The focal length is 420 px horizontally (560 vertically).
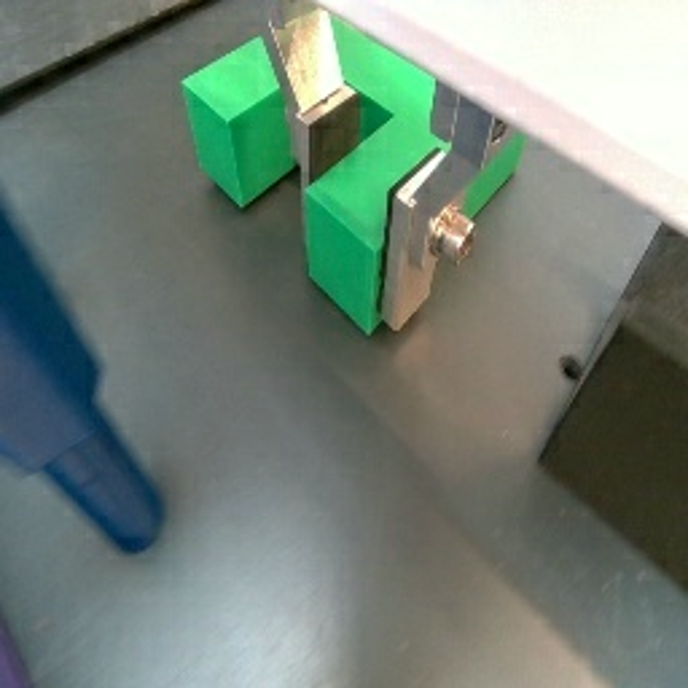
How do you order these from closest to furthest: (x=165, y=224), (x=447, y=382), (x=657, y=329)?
(x=657, y=329)
(x=447, y=382)
(x=165, y=224)

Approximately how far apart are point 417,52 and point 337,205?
7.0 cm

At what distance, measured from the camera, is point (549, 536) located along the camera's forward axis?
0.113 meters

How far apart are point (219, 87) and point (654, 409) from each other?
0.557 ft

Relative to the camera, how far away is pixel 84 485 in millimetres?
88

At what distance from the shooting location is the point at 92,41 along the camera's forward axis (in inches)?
9.22

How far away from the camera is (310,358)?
0.142 meters

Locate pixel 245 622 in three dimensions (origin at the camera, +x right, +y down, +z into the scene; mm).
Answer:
(-23, 52, 105)

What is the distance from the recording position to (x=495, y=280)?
0.515ft

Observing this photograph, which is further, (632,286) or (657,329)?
(632,286)

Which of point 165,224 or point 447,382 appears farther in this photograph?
point 165,224

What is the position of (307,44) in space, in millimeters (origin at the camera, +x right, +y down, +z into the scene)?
(-9, -71, 132)

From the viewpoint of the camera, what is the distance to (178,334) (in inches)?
5.81

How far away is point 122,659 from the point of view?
10.1cm

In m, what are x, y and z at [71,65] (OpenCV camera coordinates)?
(-0.152, -0.121, 0.239)

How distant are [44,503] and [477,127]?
138 millimetres

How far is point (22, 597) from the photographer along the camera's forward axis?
0.355 ft

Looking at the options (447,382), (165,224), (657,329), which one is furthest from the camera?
(165,224)

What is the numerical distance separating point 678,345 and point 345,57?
0.520ft

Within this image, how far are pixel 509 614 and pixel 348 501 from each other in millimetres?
46

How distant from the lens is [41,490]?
12.1cm

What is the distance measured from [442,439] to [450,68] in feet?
0.264

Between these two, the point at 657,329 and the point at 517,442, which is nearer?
the point at 657,329
